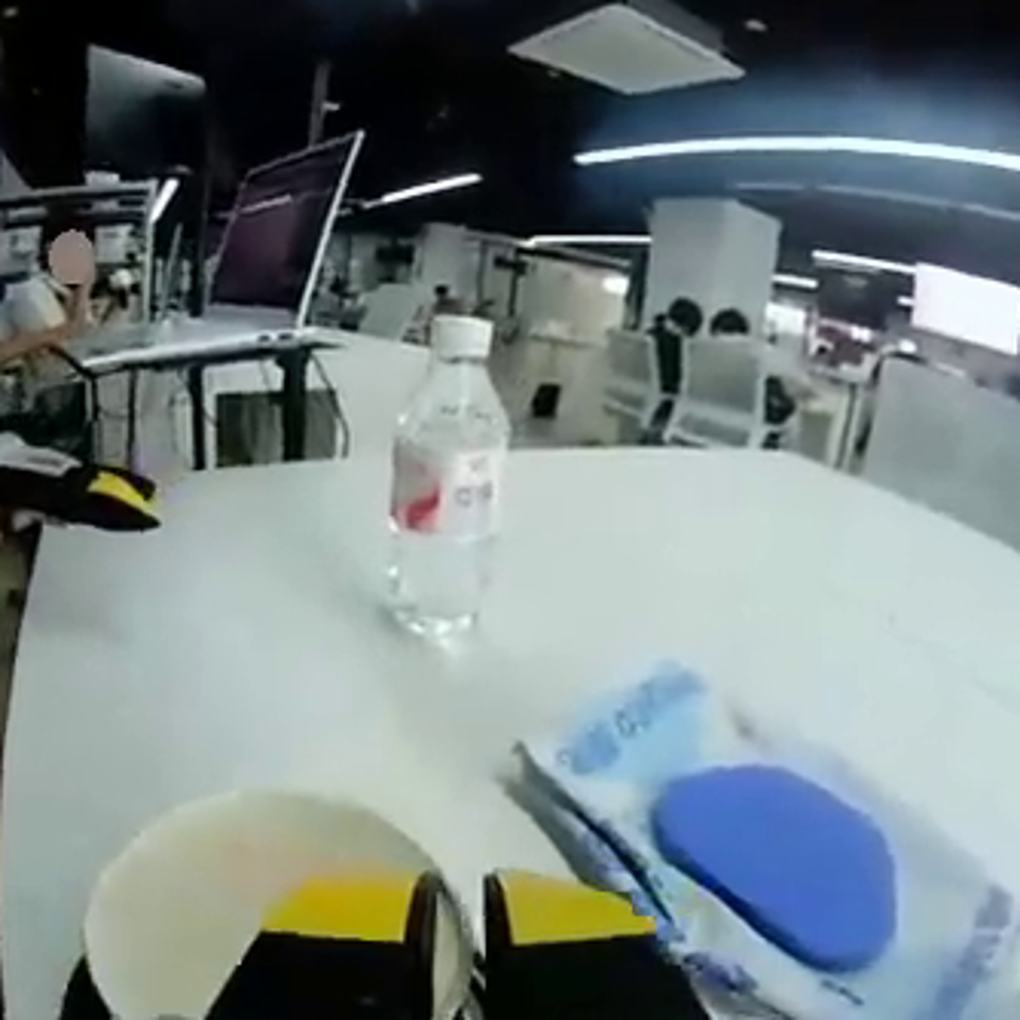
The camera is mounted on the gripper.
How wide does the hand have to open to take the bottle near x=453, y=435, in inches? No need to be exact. About 2 in.
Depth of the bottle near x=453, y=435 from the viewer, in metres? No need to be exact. About 0.32 m.
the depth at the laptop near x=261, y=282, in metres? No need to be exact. About 0.73 m.
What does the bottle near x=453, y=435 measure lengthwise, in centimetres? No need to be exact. About 18 cm.
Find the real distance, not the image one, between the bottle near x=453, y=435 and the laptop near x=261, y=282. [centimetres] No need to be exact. About 56 cm.
